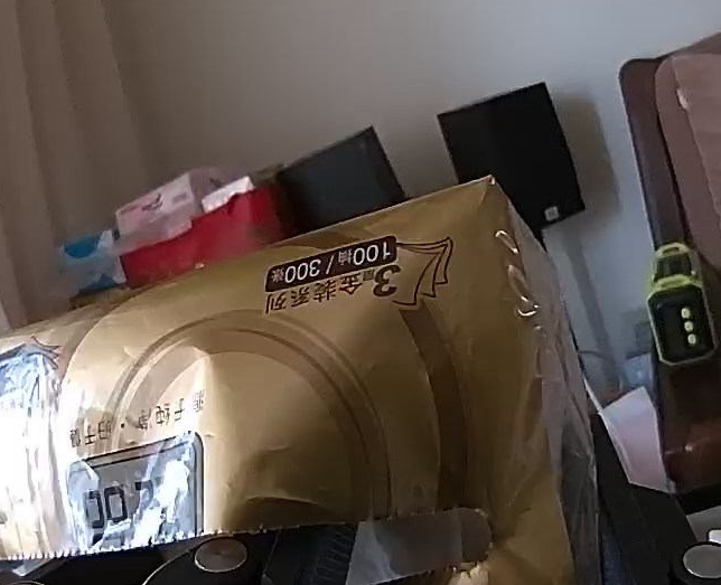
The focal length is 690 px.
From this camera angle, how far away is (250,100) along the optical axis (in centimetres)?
132.0

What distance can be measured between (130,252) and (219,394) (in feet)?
3.235

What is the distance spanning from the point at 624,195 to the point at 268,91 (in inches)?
27.64

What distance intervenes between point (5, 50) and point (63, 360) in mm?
1099

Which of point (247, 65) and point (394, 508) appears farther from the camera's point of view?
point (247, 65)

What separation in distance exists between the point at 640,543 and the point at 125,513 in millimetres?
75

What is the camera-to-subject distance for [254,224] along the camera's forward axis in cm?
95.0

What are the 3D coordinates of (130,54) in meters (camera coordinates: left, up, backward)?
(0.504, 0.495, -1.360)

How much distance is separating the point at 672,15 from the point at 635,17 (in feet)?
0.219

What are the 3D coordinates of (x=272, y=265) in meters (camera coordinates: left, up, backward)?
(0.013, 0.004, -0.102)

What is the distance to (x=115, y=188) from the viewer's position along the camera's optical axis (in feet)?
4.036

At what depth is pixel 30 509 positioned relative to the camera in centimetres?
11.4

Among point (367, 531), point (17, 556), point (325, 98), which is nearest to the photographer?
point (367, 531)

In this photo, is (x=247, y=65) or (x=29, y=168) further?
(x=247, y=65)

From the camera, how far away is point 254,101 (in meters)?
1.317

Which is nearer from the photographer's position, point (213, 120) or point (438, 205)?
point (438, 205)

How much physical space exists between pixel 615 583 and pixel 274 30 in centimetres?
132.2

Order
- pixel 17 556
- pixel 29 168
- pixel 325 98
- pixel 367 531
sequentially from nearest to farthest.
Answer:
pixel 367 531
pixel 17 556
pixel 29 168
pixel 325 98

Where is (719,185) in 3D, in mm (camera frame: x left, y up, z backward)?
(-489, 145, -849)

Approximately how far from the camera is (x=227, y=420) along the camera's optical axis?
92mm

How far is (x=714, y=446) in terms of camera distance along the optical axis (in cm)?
47.1

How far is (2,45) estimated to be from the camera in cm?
97.9

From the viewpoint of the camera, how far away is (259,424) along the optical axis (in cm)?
9.1
